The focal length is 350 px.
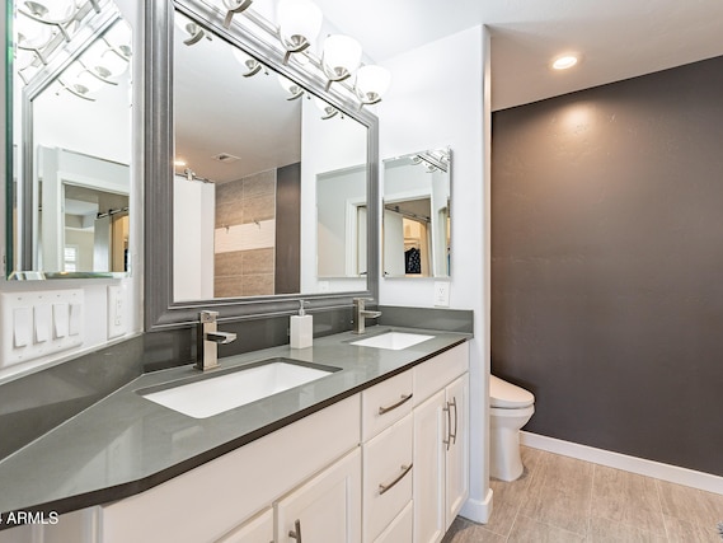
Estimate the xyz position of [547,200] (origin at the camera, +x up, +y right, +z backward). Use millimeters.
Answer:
(494, 1289, -2373)

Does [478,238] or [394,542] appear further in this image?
[478,238]

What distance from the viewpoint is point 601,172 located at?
220 cm

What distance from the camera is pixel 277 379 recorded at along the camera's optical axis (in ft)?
4.08

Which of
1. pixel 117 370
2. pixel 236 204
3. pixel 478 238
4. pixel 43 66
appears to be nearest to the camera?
pixel 43 66

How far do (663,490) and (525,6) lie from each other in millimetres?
2651

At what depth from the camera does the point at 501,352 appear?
2535 mm

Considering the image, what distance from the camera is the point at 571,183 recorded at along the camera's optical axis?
2.29m

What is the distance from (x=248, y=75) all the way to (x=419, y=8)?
89 cm

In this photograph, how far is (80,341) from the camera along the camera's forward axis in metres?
0.75

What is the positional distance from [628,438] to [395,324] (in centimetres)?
162

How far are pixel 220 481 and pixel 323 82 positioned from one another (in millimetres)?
1715

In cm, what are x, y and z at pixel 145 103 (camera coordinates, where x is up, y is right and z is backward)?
(50, -64, -106)

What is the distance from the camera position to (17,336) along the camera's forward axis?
0.59m

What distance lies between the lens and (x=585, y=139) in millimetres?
2263

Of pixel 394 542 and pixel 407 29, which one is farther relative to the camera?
pixel 407 29

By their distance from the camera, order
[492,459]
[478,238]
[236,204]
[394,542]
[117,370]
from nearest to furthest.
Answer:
[117,370] < [394,542] < [236,204] < [478,238] < [492,459]

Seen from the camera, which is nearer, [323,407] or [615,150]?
[323,407]

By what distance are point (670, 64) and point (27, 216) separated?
2.99 m

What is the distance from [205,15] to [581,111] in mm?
2285

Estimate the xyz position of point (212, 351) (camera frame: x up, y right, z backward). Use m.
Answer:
(-0.25, -0.47, -1.12)

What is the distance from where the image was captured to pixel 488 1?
1593 millimetres

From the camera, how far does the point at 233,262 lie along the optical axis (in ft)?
4.45
